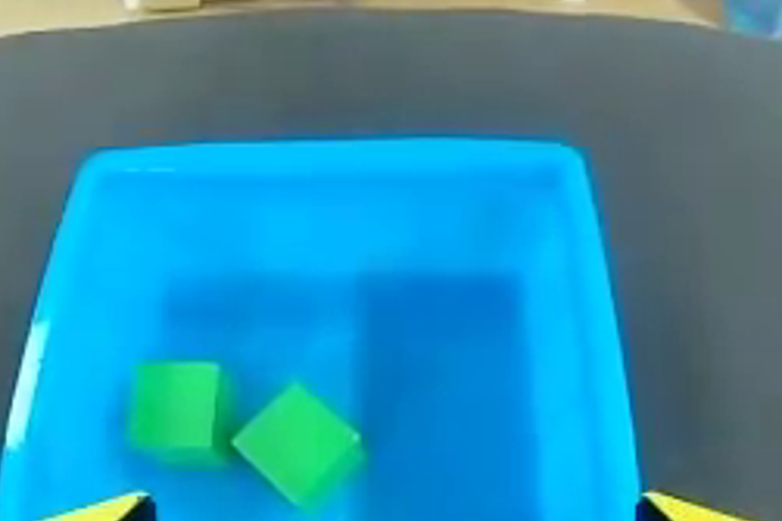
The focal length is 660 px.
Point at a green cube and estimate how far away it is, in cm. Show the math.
Pixel: (306, 450)
Opposite edges: (264, 408), (337, 481)
Size in pixels = √((337 - 264)² + (481 - 408)²) = 103 px
Physical size ≈ 3.2 cm
Distance = focal length · physical size / size in pixels = 660 · 3.2 / 103 = 20.5 cm
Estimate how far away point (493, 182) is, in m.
0.211
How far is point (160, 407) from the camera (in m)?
0.202
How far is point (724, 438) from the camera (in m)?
0.233
